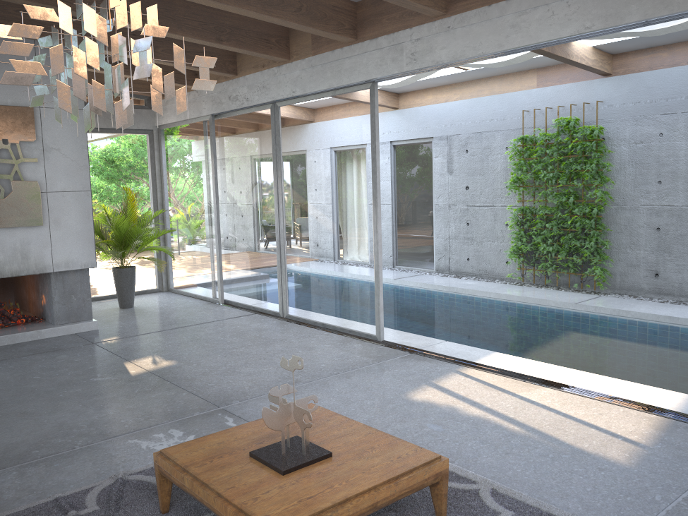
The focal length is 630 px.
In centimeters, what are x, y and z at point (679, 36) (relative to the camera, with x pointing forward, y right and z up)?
(782, 420, 278)

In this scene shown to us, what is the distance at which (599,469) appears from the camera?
365cm

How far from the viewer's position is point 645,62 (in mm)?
8430

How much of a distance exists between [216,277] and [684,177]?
652 cm

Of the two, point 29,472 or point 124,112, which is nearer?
point 124,112

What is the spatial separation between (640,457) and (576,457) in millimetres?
375

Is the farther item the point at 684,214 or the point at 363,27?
the point at 684,214

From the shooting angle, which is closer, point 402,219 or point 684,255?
point 684,255

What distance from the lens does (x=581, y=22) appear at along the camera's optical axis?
14.9ft

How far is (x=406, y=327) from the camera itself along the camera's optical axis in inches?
300

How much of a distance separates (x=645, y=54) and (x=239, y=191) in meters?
5.81

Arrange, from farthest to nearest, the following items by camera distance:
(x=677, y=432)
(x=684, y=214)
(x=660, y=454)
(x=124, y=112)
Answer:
(x=684, y=214) > (x=677, y=432) > (x=660, y=454) > (x=124, y=112)

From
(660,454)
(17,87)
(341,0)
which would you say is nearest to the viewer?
(660,454)

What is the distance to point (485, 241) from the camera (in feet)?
34.8

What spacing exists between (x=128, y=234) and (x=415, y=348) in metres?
4.83

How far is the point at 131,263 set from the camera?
33.4 feet

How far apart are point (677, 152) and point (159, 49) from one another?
666 centimetres

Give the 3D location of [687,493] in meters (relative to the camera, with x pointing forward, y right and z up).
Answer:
(3.38, 1.85, -1.26)

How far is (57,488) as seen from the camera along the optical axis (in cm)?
363

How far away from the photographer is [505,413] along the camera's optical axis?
4.57 m

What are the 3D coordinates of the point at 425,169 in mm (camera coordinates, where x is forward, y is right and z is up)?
(11601, 1506, 1638)

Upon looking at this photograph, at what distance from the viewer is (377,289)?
22.0 feet

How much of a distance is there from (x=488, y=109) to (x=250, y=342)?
232 inches
